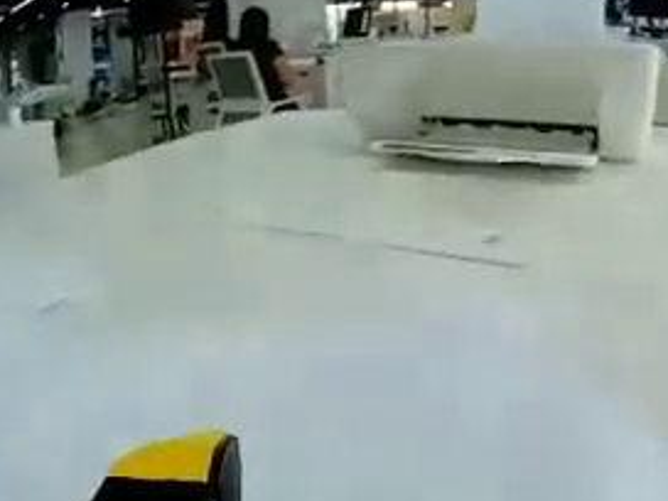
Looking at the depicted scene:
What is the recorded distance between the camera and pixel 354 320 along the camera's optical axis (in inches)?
11.64

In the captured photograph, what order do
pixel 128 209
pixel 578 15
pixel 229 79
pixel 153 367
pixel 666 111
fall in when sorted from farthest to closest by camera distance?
1. pixel 229 79
2. pixel 666 111
3. pixel 578 15
4. pixel 128 209
5. pixel 153 367

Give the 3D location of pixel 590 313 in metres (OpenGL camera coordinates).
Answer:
(0.141, -0.037, -0.263)

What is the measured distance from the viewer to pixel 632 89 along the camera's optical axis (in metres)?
0.48

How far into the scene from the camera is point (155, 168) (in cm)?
74.6

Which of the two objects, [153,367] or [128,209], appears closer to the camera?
[153,367]

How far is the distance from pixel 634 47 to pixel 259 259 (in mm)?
426

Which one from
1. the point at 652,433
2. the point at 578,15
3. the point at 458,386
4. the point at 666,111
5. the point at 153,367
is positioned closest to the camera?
the point at 652,433

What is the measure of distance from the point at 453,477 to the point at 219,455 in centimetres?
10.9

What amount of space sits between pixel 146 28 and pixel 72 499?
16.528 ft

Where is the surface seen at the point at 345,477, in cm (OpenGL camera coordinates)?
(0.0, -8.7, -18.6)

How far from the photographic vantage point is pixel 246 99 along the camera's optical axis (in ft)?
9.93

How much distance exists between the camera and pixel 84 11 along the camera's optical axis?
189.49 inches

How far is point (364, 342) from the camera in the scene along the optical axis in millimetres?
272

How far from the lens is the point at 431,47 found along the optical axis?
59.4cm

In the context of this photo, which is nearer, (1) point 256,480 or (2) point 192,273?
(1) point 256,480

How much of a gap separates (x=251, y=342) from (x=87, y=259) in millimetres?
236

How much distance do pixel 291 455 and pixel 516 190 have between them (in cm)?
36.6

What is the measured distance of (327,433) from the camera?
0.692 feet

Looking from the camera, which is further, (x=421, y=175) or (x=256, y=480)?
(x=421, y=175)

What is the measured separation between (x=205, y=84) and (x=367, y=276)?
422.3 cm

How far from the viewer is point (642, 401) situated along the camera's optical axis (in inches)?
7.47

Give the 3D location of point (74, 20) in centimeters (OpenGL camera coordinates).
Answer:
(-301.4, 236.3, -481.1)
